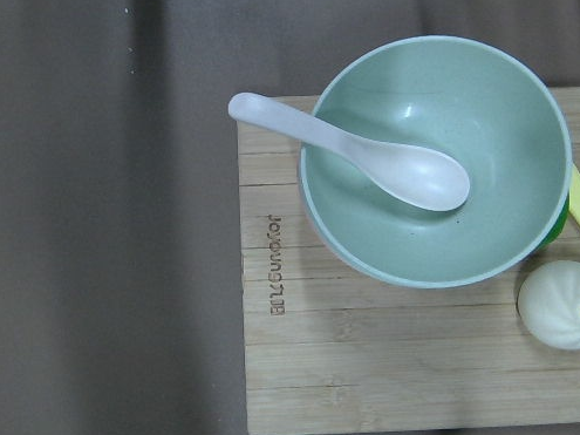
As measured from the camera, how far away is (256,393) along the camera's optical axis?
38.6 cm

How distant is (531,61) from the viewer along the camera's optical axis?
413 millimetres

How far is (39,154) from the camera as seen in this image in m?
0.387

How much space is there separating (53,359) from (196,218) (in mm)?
143

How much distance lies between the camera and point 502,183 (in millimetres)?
319

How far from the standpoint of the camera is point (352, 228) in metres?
0.315

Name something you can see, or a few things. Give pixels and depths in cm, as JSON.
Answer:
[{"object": "wooden board", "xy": [374, 371], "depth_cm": 39.2}]

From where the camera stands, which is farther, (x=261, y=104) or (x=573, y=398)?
(x=573, y=398)

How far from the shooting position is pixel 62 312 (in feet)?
1.263

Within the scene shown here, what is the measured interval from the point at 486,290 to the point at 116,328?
267mm

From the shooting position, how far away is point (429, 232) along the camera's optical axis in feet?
1.082

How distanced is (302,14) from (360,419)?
297 millimetres

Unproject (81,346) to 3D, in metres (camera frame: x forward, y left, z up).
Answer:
(0.385, 0.150, -0.093)

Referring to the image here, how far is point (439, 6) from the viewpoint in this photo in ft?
1.344

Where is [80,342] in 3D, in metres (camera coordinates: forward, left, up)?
(0.385, 0.150, -0.090)

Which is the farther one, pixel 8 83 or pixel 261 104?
pixel 8 83

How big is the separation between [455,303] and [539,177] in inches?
5.18
